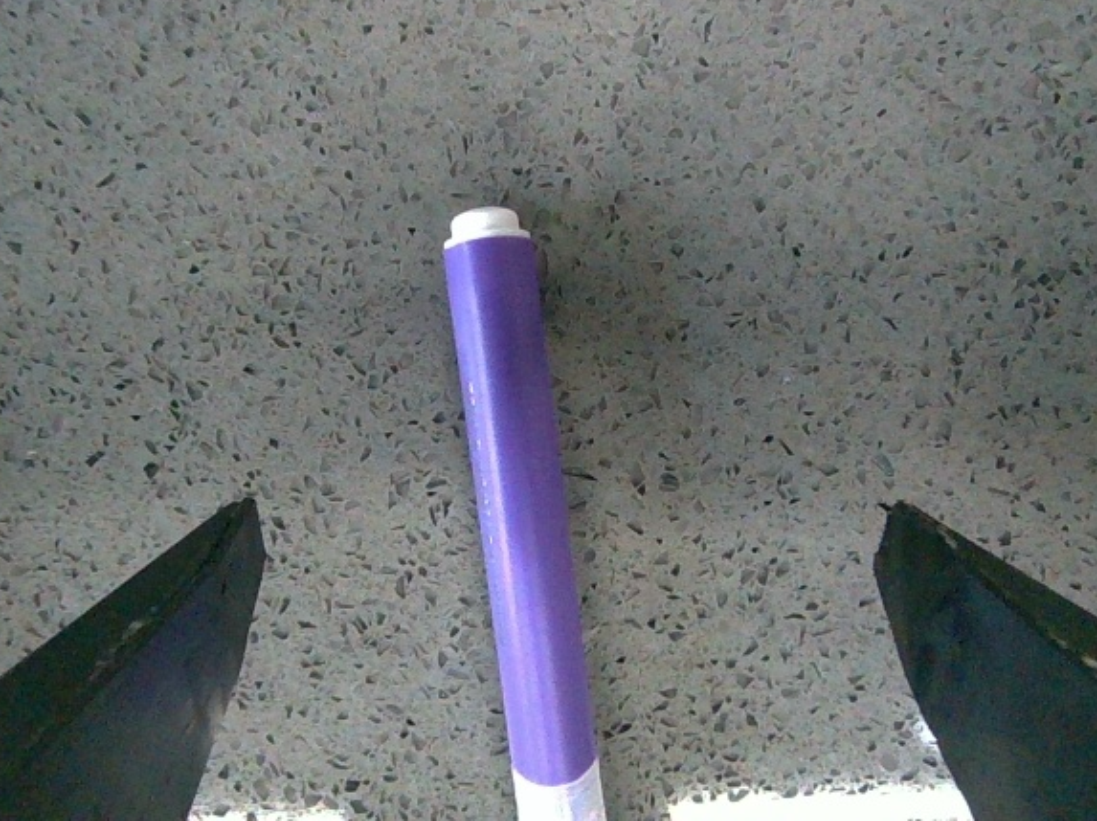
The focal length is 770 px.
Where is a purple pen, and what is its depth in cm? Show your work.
Position in the image: (489, 251)
Opposite edges: (480, 522), (565, 511)
Apparent span = √((565 − 480)² + (522 − 511)²) = 86 px
Real span ≈ 1.5 cm
Depth = focal length × real span ÷ apparent span = 770 × 1.5 ÷ 86 = 13.4 cm
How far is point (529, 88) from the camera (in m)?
0.139
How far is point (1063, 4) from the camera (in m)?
0.137
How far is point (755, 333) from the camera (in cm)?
13.9
